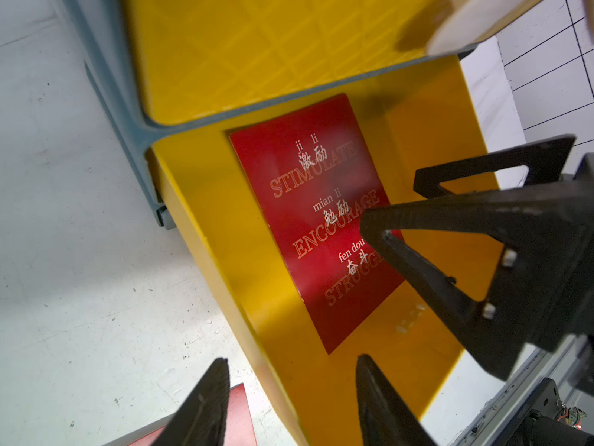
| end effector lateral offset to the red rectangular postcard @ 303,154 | right: 11 mm |
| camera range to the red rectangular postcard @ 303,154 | 163 mm |
